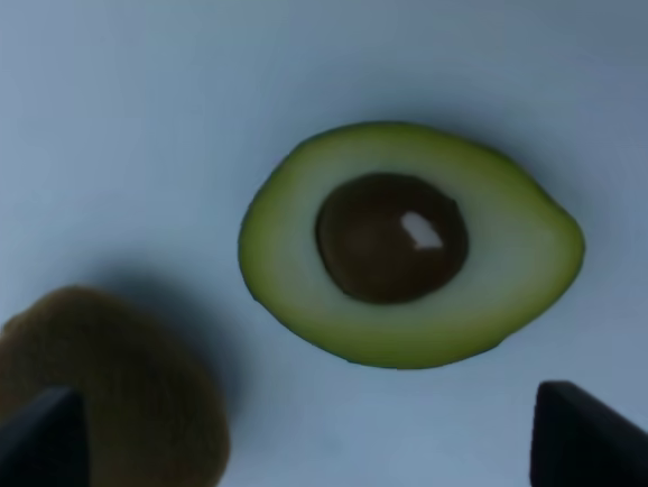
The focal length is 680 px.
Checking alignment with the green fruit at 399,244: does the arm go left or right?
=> right
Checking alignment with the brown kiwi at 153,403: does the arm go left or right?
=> left
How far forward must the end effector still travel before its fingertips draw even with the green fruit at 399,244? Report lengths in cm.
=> around 7.7 centimetres
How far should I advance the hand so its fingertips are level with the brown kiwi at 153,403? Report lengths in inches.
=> around 2.9 inches
